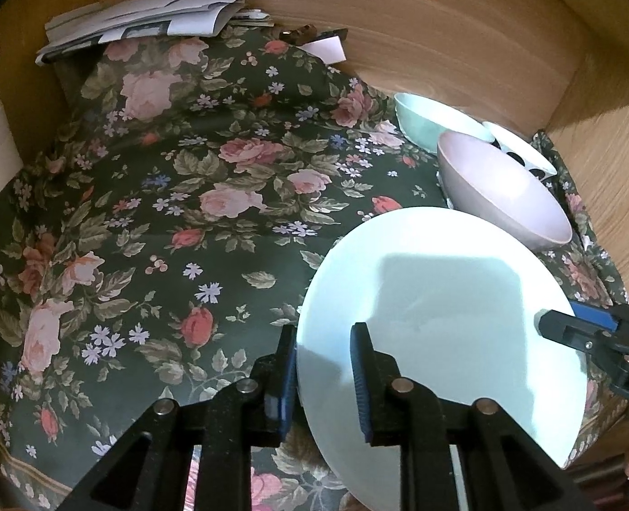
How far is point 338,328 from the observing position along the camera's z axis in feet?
0.404

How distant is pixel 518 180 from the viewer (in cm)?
24.5

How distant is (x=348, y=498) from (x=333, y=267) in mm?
119

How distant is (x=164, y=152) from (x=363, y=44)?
29.3 cm

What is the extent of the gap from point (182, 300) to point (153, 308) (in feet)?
0.060

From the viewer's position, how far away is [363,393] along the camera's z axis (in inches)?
2.93

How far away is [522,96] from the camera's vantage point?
0.329 metres

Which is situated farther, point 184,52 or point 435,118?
point 435,118

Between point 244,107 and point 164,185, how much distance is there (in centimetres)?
12.5

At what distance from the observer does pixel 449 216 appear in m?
0.167

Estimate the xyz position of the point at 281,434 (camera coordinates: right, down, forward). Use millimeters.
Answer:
(-9, 47, 62)

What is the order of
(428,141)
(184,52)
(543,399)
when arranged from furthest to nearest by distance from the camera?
1. (428,141)
2. (184,52)
3. (543,399)

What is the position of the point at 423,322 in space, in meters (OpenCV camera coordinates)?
(0.059, 0.036, 0.140)

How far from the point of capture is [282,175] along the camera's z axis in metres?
0.230

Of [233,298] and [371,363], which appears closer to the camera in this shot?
[371,363]

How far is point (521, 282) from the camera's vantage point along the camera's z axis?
151mm

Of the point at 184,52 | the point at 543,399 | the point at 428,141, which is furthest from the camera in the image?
the point at 428,141

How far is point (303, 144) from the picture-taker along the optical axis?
26.4 cm

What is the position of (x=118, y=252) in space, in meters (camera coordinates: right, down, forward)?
(-0.133, -0.003, 0.155)

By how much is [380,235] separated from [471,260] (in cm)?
6.8

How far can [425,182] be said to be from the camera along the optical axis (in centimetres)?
25.9

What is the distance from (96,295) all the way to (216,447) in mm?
140

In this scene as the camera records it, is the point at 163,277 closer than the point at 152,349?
No
